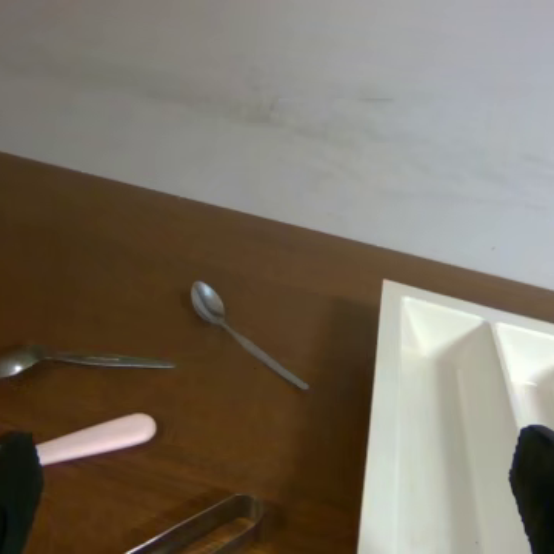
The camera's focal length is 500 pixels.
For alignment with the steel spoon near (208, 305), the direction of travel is left.
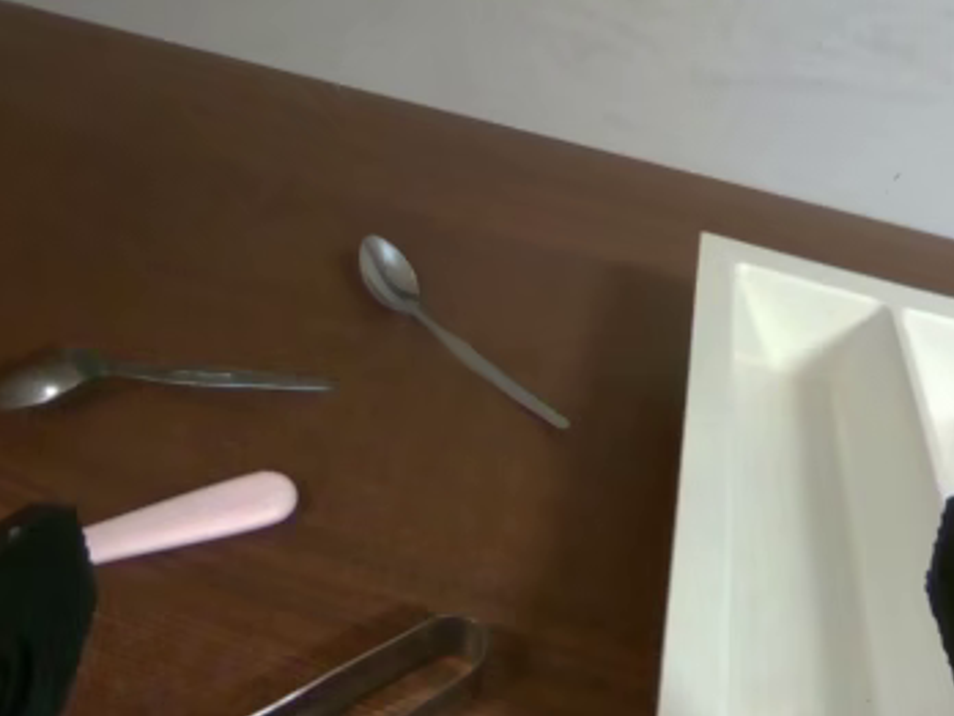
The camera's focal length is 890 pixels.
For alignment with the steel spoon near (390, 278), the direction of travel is left.
